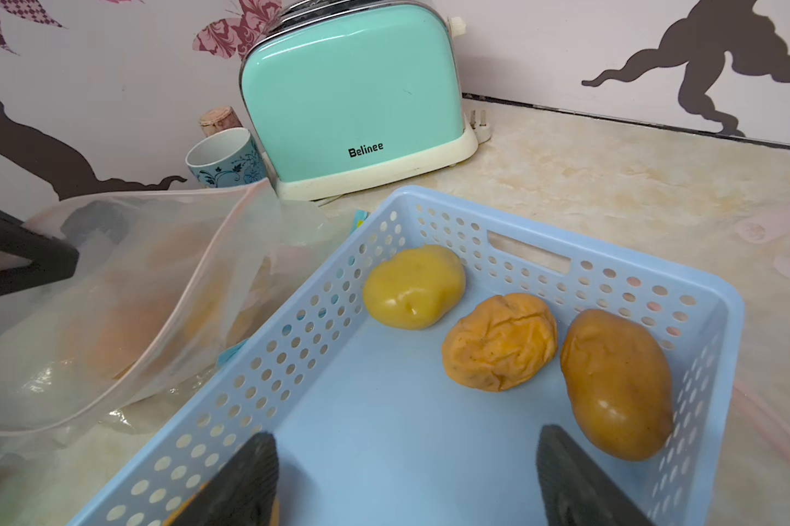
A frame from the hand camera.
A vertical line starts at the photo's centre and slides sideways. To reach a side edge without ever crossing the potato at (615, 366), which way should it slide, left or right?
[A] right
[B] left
B
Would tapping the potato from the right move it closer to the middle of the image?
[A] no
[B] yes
B
